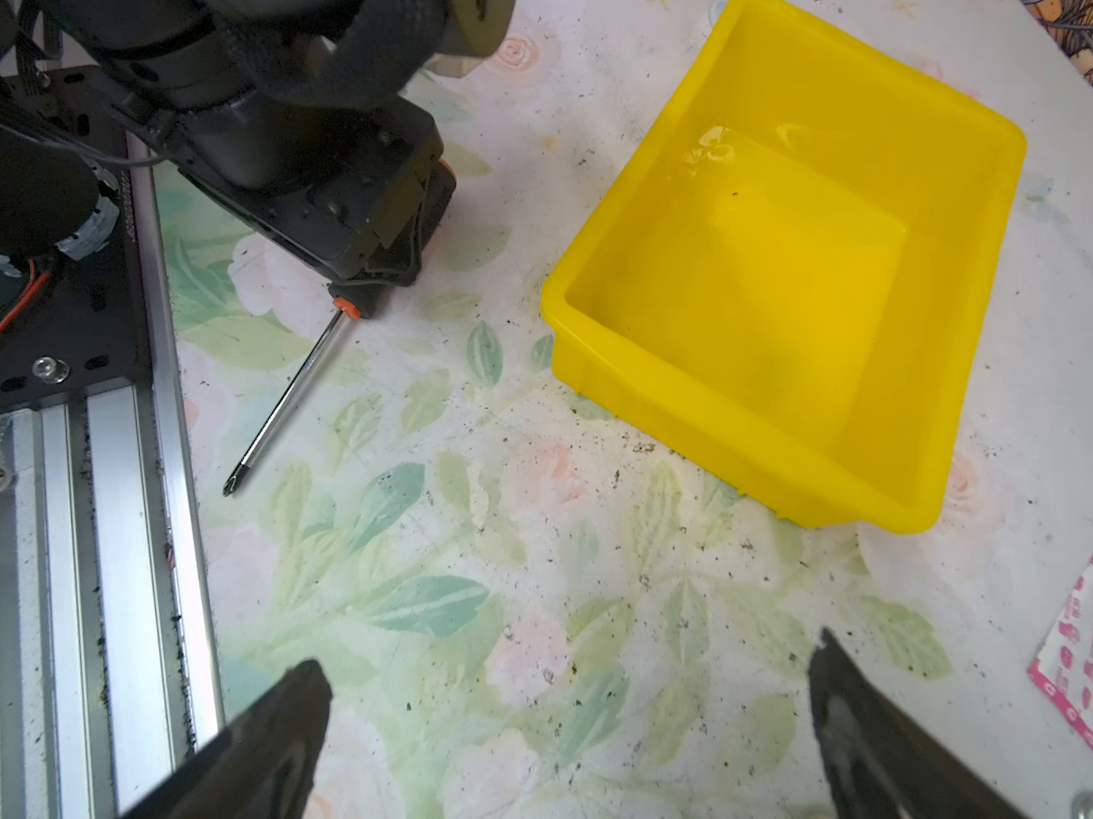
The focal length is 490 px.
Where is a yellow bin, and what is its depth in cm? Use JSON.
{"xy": [777, 466], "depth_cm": 19.4}
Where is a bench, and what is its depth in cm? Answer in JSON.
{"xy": [489, 550], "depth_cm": 23.5}
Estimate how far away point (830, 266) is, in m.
0.308
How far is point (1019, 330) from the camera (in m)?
0.311
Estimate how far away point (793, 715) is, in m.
0.227
